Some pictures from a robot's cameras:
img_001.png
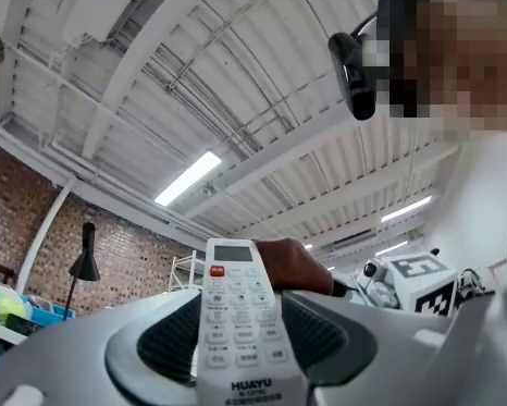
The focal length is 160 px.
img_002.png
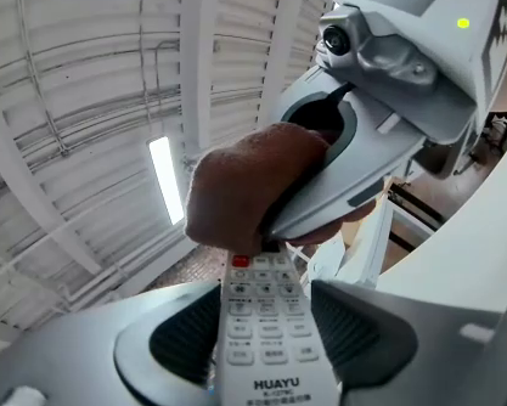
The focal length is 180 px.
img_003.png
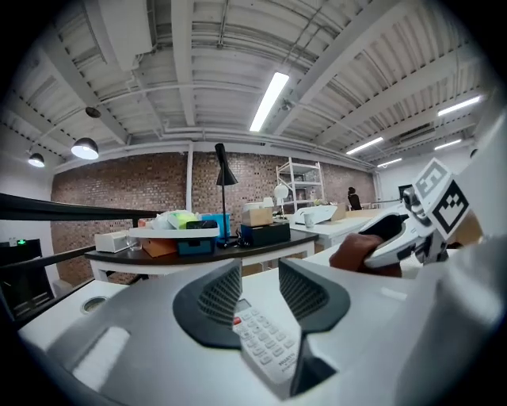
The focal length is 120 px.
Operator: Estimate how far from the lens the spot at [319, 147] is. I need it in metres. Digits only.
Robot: 3.06
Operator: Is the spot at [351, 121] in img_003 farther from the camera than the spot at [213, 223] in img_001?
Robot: No
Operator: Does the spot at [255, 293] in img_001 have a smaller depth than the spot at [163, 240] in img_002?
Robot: Yes
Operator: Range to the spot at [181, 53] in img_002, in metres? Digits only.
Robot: 1.52
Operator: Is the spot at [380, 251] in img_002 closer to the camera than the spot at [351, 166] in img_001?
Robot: Yes
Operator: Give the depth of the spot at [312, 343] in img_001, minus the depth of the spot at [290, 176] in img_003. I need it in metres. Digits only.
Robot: -3.03
